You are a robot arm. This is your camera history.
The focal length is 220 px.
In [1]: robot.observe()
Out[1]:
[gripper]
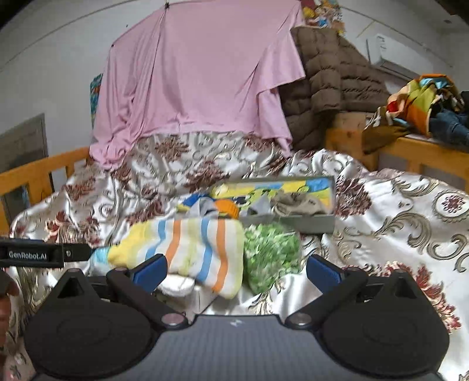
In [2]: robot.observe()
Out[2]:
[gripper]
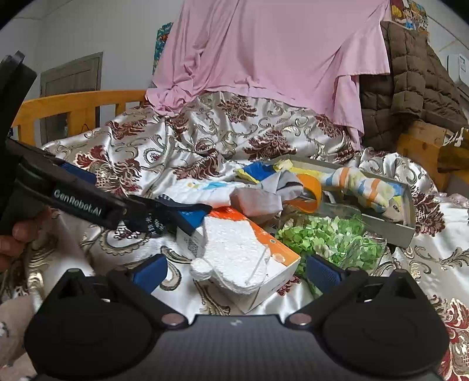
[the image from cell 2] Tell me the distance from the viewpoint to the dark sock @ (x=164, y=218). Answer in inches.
10.2 inches or so.
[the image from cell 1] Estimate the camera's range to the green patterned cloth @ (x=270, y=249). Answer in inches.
Maybe 12.1 inches.
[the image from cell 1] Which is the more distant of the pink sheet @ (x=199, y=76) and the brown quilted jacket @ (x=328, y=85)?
I'd go with the pink sheet.
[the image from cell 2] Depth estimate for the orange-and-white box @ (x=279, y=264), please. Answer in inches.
The depth is 8.3 inches.
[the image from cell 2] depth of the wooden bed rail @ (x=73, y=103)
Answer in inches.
Roughly 18.0 inches from the viewpoint.
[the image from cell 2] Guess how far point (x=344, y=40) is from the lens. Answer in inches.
About 32.9 inches from the camera.
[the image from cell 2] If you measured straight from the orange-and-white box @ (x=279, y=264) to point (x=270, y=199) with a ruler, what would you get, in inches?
Just about 3.1 inches.
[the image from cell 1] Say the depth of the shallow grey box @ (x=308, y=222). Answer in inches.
Around 14.6 inches.
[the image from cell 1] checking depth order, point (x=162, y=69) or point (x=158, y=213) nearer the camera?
The closer one is point (x=158, y=213).
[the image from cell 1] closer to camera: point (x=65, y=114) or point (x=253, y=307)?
Point (x=253, y=307) is closer.
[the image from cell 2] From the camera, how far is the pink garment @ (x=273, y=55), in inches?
37.2 inches from the camera.
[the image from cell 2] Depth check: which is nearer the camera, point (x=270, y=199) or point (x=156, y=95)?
Point (x=270, y=199) is in front.
